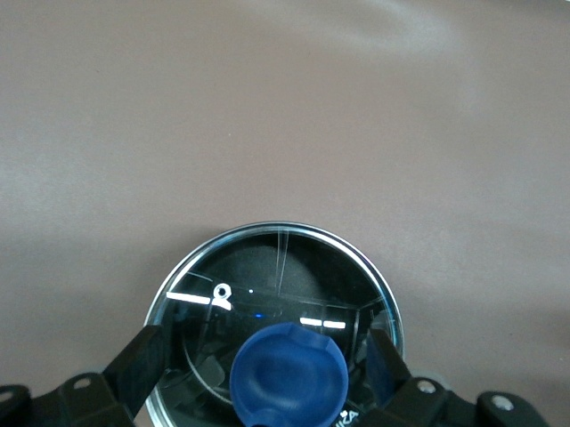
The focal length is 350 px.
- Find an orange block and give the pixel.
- no orange block in this image
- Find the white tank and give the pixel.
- not in view
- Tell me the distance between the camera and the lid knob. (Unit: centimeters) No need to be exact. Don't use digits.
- seventeen centimetres
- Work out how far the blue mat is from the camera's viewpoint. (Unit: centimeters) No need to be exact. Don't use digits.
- not visible
